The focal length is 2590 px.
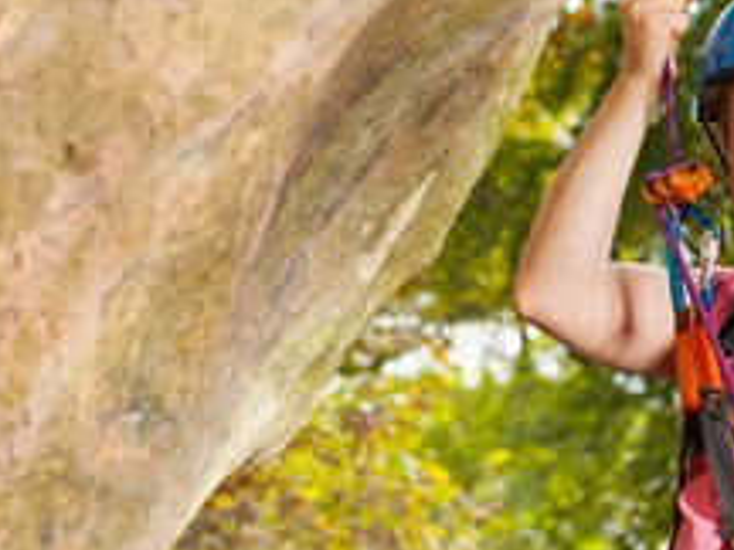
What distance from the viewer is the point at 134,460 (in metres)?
3.83

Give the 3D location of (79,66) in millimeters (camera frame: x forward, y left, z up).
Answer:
(3405, 371, 271)

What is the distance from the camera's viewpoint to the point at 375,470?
11.0 meters

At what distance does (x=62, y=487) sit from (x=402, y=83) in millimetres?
916

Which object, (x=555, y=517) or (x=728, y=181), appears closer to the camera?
(x=728, y=181)

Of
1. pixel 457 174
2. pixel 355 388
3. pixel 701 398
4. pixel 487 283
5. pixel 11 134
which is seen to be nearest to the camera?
pixel 11 134

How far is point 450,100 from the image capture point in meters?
4.55

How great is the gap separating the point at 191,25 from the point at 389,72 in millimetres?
712

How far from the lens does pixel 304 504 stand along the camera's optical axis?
10.9m

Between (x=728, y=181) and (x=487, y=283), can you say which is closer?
(x=728, y=181)

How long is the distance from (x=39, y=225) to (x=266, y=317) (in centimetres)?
83

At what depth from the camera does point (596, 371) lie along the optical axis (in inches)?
577

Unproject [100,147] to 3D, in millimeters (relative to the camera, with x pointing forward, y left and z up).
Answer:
(3462, 350, 168)

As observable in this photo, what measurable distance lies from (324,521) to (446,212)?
5.84 meters

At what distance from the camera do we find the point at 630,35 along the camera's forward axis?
14.2ft

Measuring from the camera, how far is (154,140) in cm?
349

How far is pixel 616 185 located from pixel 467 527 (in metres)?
7.88

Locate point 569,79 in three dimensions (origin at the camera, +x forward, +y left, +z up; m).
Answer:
(13.74, -1.07, 1.04)

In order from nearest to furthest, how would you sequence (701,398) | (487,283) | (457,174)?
(701,398)
(457,174)
(487,283)

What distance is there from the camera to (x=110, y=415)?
12.3 ft

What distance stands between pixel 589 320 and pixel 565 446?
34.9ft

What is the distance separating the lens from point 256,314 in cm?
415
